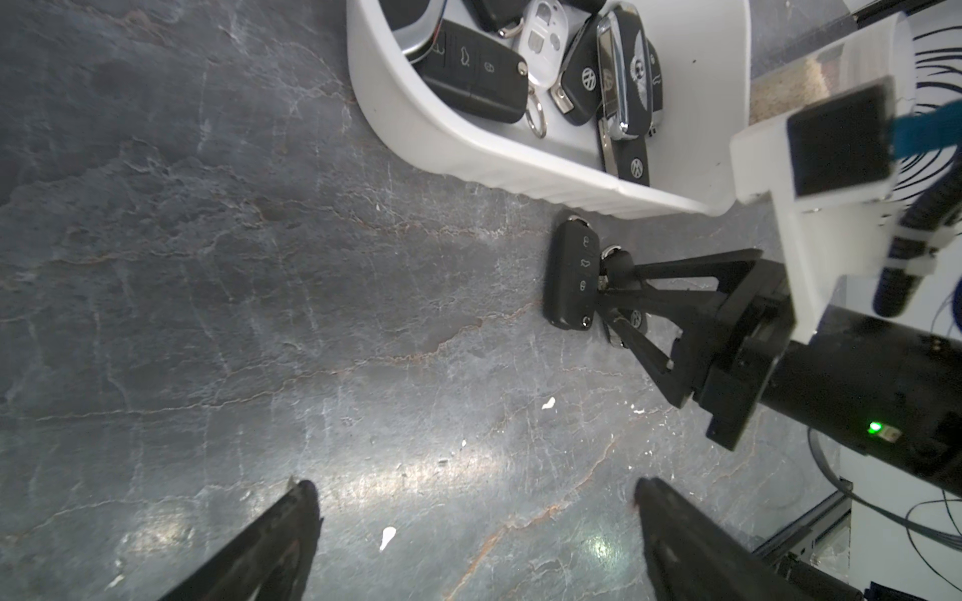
The separation between the fingertips and the white storage box at pixel (699, 32) measures 12.0 in.
